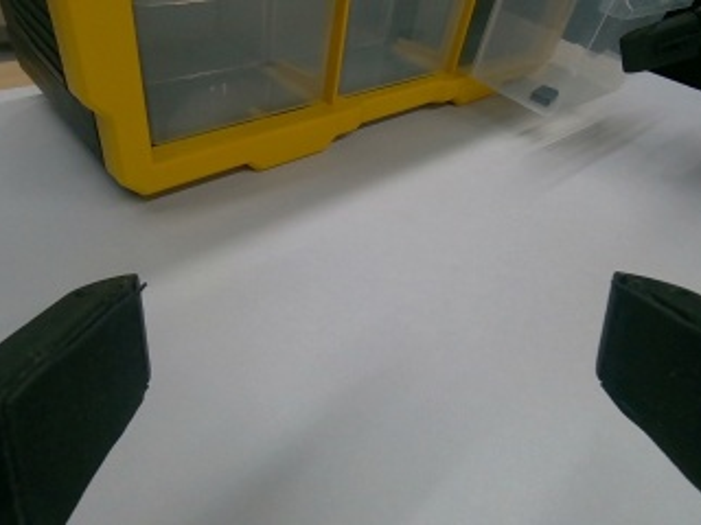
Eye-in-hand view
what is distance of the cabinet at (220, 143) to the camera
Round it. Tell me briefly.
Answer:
24 cm.
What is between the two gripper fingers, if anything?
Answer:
Only bare white surface lies between the two gripper fingers.
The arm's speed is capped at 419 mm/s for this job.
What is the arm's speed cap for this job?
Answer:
The arm's speed is capped at 419 mm/s.
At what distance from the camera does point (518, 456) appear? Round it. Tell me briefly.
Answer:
Close to 17 cm.
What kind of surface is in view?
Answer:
A plain white, flat surface.
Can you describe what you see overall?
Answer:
A yellow-framed storage unit with clear fronts stands at the back of a white surface, and a clear plastic part sticks out at its right side. Two dark gripper fingers are spread apart in the foreground. The surface between the fingers is empty.
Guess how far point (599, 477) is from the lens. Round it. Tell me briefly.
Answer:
Somewhere near 17 cm.
